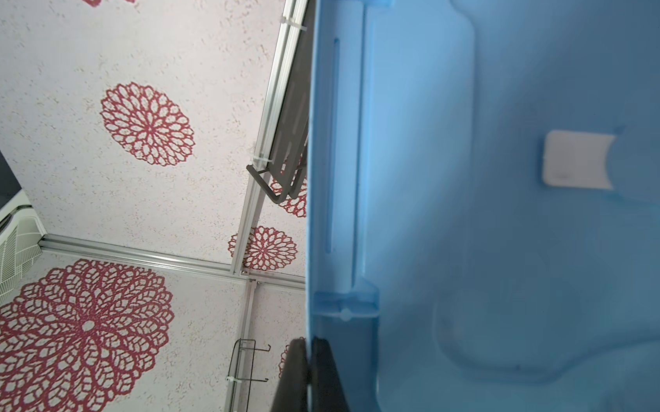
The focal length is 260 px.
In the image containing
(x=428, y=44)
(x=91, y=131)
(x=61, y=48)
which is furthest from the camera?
(x=91, y=131)

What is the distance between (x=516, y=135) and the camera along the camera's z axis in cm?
10.4

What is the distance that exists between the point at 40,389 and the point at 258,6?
832 millimetres

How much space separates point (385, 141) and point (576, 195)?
7.6 centimetres

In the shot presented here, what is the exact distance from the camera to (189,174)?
578 mm

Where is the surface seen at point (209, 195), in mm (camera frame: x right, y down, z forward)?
(-300, -24, 625)

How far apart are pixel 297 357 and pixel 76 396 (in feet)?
2.55

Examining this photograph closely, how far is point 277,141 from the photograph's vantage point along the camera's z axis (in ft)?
1.63

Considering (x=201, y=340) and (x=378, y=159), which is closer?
(x=378, y=159)

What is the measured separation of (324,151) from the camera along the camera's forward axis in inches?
3.84

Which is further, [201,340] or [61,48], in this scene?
[201,340]

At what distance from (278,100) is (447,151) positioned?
40.2cm

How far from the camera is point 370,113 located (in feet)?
0.34

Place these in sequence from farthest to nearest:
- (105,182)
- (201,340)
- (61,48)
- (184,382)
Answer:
(201,340)
(184,382)
(105,182)
(61,48)

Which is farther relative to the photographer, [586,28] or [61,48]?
[61,48]

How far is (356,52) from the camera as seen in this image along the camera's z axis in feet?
0.33

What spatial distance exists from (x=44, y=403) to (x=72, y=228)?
382 mm

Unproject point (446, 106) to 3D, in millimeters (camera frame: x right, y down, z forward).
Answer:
(44, -35, 103)

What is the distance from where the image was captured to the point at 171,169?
56.5cm

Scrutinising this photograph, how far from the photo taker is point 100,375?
0.56m

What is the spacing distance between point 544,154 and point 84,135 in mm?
705

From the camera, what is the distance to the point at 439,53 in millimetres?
101

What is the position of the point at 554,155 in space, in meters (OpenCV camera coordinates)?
(0.084, -0.018, 0.105)
